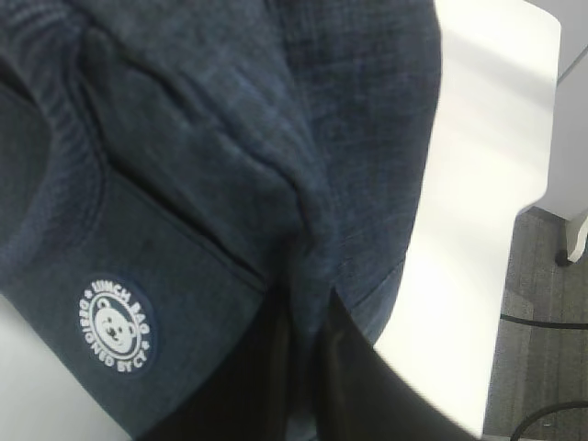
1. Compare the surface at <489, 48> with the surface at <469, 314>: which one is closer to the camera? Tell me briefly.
The surface at <469, 314> sits closer.
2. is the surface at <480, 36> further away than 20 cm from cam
Yes.
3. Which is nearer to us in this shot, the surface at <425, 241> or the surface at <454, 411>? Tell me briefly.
Should be the surface at <454, 411>.
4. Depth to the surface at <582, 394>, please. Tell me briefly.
Roughly 118.3 cm.
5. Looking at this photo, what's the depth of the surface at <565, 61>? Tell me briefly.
109.3 cm, roughly.
